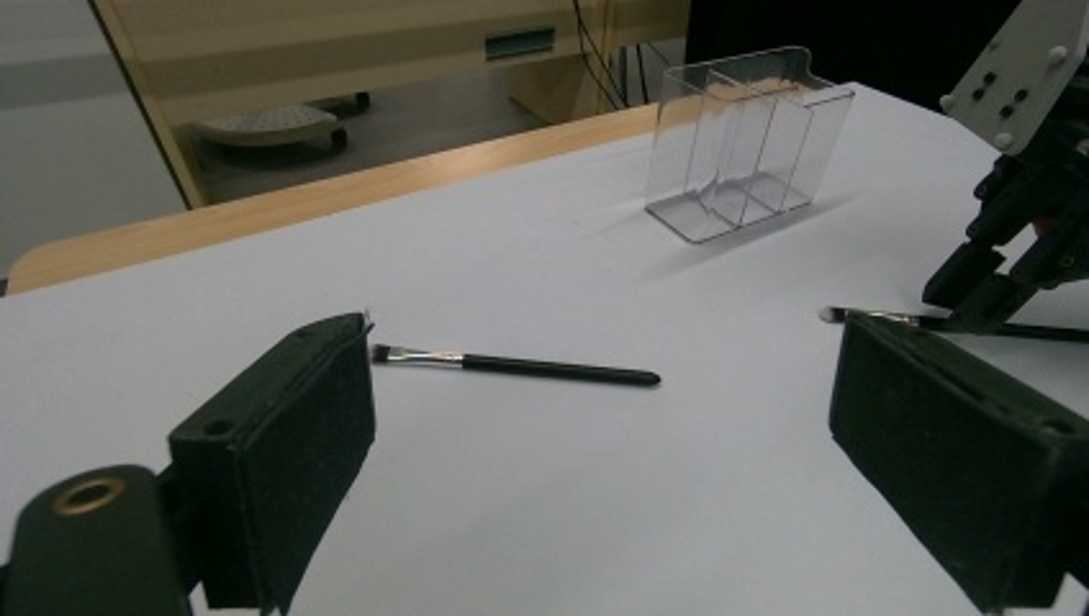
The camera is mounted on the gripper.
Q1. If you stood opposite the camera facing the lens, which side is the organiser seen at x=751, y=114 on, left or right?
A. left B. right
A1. A

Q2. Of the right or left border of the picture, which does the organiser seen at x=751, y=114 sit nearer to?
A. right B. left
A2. A

